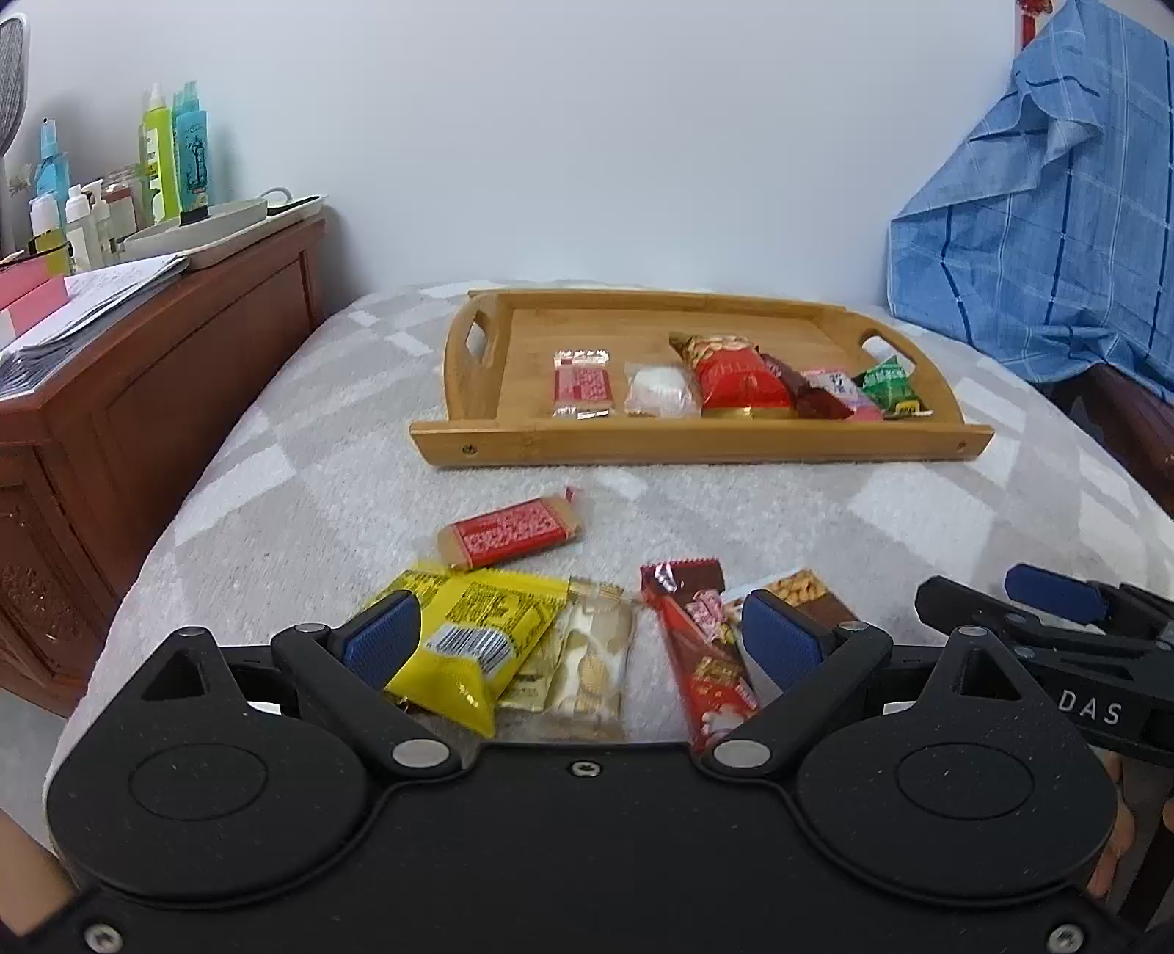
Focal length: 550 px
Suppose someone exchanges the positions of the red wafer bar near (511, 533) and the red chocolate bar near (705, 654); where would the red wafer bar near (511, 533) sit relative to the red chocolate bar near (705, 654) in the photo, left or right?
right
If the red chocolate bar near (705, 654) were picked up and set down right beside the green packet near (892, 382), would it have moved mostly away from the camera or toward the camera?
away from the camera
Put a dot at the midpoint of the green packet near (892, 382) and the yellow packet near (470, 646): is the green packet near (892, 382) to the dot's left or right?
right
To keep the green packet near (892, 382) from colliding with the red chocolate bar near (705, 654), which sideways direction in the image should it not be moved, left or right?
left
Were the two exactly the same model, which would appear bigger in this gripper's view, the green packet near (892, 382) or the yellow packet near (470, 646)?
the yellow packet
Suppose a haze effect is added that grows stronger toward the top of the picture; which of the red chocolate bar near (705, 654) or the green packet near (892, 382) looks hazier?
the green packet
